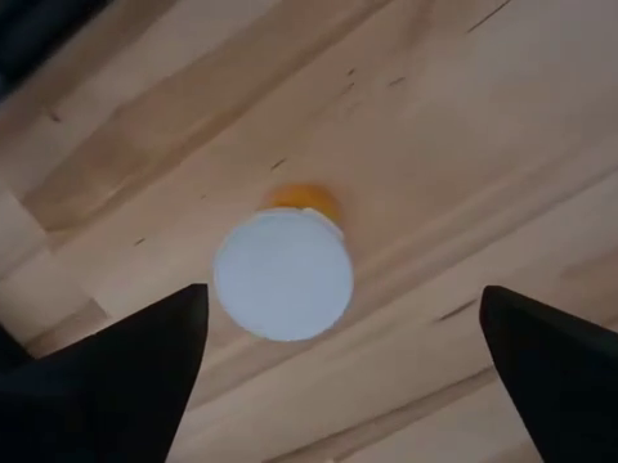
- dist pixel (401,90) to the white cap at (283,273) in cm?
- They're about 9.8 cm apart.
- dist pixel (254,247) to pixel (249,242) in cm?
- They're about 0.2 cm apart.
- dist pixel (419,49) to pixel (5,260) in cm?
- They're about 22.2 cm apart.
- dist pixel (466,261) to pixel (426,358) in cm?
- They're about 5.5 cm apart.
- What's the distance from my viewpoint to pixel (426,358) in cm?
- 21.2 cm or so.
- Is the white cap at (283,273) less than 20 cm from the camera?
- yes
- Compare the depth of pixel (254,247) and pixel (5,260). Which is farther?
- I'd go with pixel (5,260).
